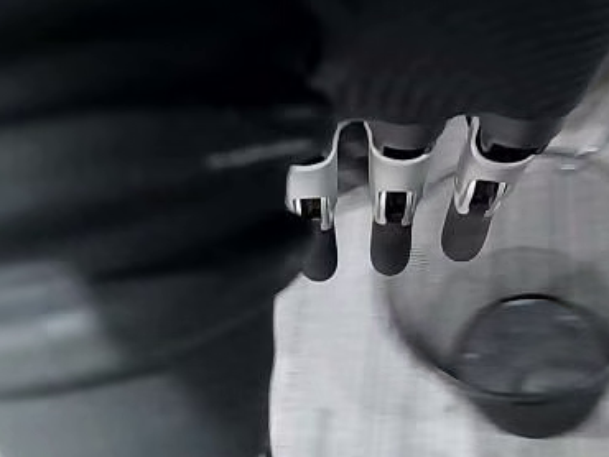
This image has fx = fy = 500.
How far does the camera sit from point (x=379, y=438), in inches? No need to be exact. approx. 23 in
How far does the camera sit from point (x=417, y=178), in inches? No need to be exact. approx. 6 in
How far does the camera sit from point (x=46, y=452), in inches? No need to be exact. approx. 2 in
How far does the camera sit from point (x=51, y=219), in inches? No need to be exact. approx. 2 in
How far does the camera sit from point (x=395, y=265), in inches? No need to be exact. approx. 7 in
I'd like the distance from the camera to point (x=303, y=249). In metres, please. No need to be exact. approx. 0.06 m
